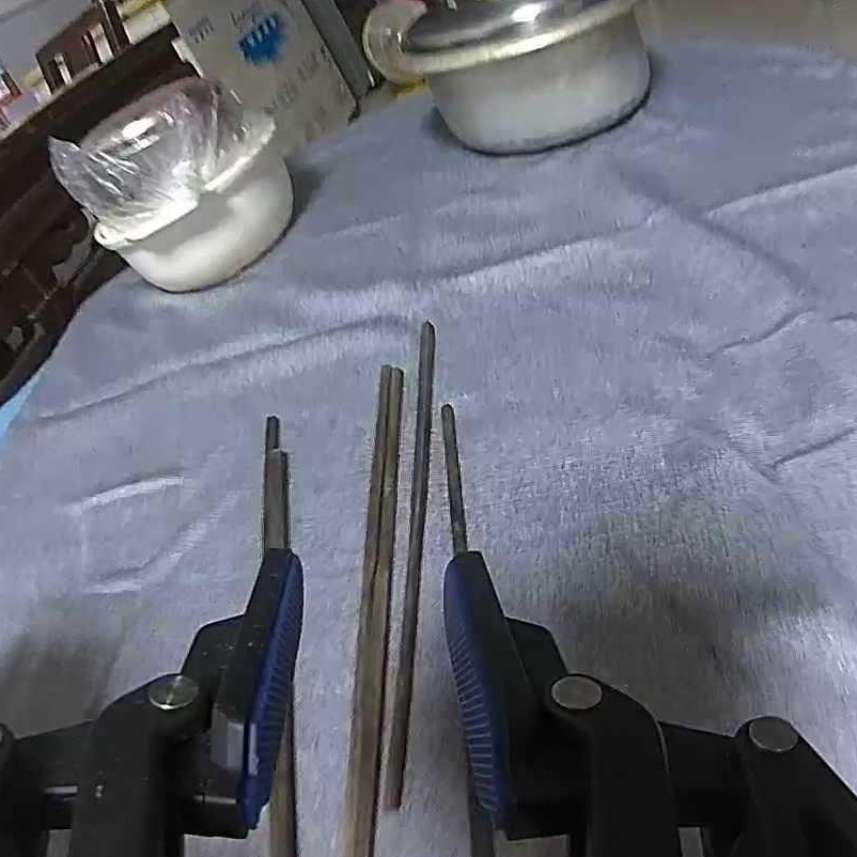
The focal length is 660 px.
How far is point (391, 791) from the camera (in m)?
0.193
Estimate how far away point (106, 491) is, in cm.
39.0
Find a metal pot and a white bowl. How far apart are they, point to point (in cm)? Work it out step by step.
Metal pot: at (535, 59), depth ≈ 38.9 cm
White bowl: at (238, 218), depth ≈ 49.2 cm
Difference in the image plane ≈ 23.0 cm
Depth difference = 49.2 - 38.9 = 10.3 cm
Distance = √(difference in the image plane² + depth difference²) = √(23.0² + 10.3²) = 25.2 cm
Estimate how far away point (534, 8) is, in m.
0.383
